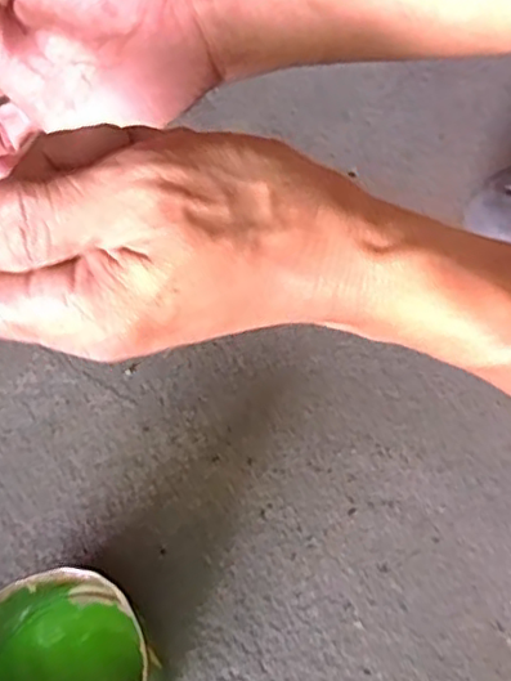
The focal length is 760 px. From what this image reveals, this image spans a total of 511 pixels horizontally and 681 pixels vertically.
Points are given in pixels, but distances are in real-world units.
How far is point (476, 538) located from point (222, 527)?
15.7 cm

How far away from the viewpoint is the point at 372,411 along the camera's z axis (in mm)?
506

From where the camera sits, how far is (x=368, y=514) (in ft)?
1.545

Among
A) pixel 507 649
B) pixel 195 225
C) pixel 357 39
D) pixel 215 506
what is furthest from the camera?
pixel 215 506

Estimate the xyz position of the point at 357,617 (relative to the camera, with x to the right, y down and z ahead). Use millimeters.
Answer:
(59, 162, 441)

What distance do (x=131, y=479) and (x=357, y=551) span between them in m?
0.153

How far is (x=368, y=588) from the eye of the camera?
17.69 inches

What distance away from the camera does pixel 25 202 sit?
0.204 m

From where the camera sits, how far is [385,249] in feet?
0.728

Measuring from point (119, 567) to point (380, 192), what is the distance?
1.134 ft

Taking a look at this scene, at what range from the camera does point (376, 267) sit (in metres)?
0.221

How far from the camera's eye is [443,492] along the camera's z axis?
18.76 inches

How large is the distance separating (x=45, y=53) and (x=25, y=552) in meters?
0.303

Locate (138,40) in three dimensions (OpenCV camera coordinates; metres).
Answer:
(-0.046, -0.117, 0.295)

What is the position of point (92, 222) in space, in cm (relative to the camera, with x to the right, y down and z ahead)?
(-4.4, -3.2, 20.4)

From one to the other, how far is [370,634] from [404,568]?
0.144 feet

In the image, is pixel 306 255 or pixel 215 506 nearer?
pixel 306 255

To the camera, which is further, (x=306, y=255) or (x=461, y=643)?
(x=461, y=643)

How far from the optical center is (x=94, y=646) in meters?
0.454

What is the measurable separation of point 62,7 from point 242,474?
30.3 cm

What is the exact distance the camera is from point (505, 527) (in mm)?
463

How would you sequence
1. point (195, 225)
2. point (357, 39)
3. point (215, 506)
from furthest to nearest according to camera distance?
1. point (215, 506)
2. point (357, 39)
3. point (195, 225)

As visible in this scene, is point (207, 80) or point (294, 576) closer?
point (207, 80)
